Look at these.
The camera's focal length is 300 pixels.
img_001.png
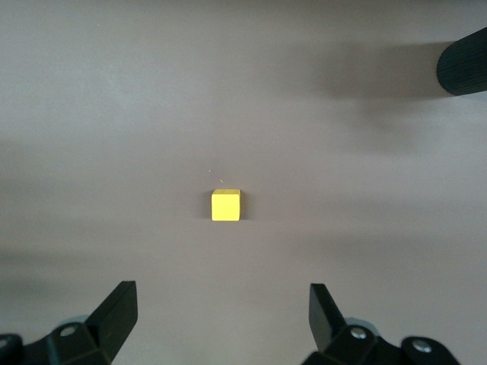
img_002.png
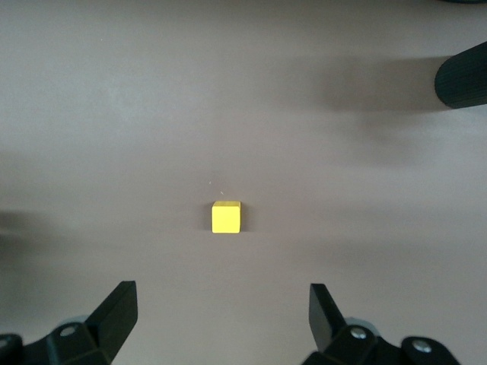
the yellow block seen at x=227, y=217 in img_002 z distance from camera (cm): 53.1
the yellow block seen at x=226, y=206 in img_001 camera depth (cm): 53.0
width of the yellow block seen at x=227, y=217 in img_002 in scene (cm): 5.2
